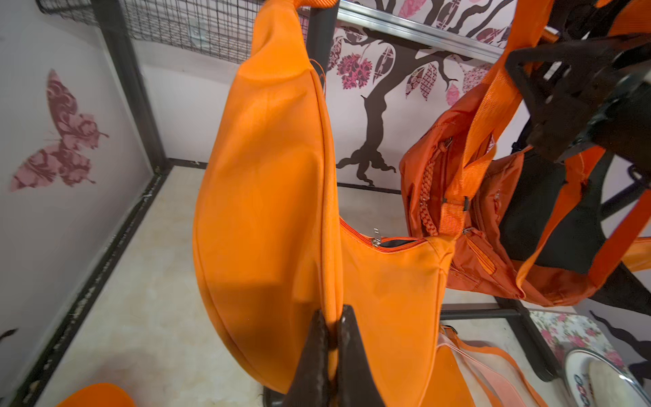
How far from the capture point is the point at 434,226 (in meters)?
0.295

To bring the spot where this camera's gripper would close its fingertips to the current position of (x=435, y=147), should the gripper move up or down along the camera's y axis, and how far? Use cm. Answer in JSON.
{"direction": "up", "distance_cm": 10.6}

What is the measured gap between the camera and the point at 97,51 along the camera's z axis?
40.5cm

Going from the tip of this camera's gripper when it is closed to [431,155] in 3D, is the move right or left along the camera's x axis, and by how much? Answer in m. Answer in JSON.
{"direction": "right", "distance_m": 0.132}

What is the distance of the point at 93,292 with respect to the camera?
396mm

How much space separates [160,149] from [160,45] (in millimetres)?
241

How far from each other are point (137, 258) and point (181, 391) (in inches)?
9.62

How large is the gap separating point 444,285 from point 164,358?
42.5 centimetres

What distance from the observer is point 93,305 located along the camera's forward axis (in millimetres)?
383

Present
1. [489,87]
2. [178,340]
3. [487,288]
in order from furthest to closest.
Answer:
[178,340] > [487,288] > [489,87]

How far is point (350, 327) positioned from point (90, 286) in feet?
1.809

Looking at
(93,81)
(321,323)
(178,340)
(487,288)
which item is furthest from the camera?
(93,81)

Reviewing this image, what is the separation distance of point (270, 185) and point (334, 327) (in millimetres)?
70

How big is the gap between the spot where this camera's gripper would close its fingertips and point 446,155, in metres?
0.255

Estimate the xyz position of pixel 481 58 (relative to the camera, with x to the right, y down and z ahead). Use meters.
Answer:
(0.359, -0.301, 0.531)

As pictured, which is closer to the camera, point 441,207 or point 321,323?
point 321,323

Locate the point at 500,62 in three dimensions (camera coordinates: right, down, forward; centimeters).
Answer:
(17.8, -12.8, 23.4)

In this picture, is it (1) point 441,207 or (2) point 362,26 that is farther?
(2) point 362,26

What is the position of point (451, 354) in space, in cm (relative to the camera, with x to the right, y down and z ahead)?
(23.4, 28.3, 43.2)

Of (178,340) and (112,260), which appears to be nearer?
(178,340)

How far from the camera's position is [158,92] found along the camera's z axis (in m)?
0.520

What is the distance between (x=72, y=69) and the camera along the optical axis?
0.365 metres

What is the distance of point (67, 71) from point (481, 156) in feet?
2.008

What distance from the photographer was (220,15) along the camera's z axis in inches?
17.18

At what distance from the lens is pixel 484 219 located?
358 mm

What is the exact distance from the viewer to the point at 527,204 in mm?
395

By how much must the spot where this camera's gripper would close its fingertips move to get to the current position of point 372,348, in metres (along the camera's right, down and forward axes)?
(0.027, 0.037, 0.043)
